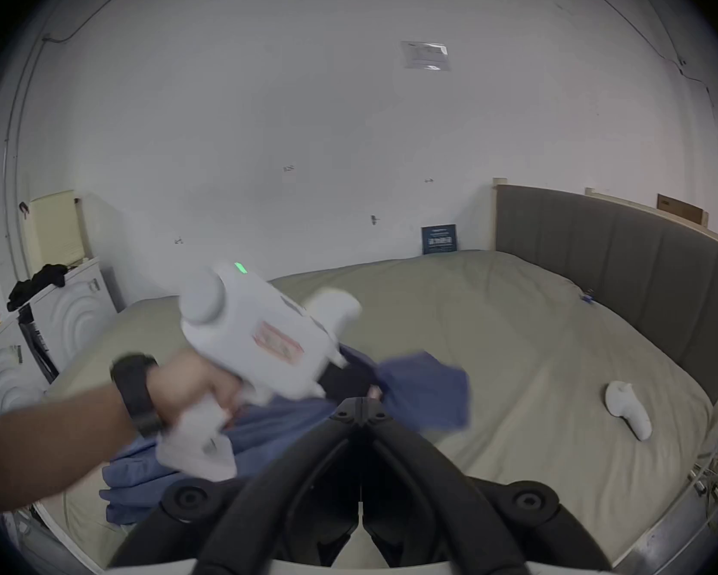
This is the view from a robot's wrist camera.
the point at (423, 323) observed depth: 0.586 m
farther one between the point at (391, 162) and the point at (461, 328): the point at (391, 162)
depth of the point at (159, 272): 1.071 m
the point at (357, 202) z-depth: 1.042 m
